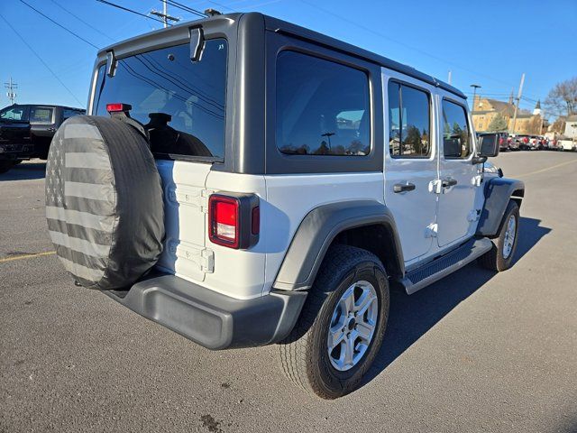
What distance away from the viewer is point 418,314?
3676 millimetres

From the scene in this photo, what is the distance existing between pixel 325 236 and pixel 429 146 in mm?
1790

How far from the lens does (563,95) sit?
79125 millimetres

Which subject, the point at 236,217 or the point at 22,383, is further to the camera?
the point at 22,383

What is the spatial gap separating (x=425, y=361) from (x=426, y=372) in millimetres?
138

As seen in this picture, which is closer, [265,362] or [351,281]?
[351,281]

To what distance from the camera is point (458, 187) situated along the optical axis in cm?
384

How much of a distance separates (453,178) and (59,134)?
127 inches

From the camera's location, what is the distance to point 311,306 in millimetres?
2215

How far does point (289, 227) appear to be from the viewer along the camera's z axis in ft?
6.88

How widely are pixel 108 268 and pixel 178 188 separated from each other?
546mm

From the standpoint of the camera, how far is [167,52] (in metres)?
2.38

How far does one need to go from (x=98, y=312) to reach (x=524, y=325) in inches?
147

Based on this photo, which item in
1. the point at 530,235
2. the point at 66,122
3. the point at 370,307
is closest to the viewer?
the point at 66,122

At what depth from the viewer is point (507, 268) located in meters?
5.09

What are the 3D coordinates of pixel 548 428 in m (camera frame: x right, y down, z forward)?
(1.49, 1.22, 2.27)

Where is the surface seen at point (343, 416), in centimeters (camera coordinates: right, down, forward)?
(32, 116, 231)

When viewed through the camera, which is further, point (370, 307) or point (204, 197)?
point (370, 307)

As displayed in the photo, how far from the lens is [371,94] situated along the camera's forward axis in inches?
106

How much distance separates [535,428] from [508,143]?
42657mm

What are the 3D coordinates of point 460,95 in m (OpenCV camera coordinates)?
(1.80, -1.27, 4.14)

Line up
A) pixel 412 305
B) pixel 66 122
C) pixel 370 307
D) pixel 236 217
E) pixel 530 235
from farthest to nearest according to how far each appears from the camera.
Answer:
pixel 530 235 > pixel 412 305 > pixel 370 307 > pixel 66 122 > pixel 236 217

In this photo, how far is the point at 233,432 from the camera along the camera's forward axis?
84.3 inches
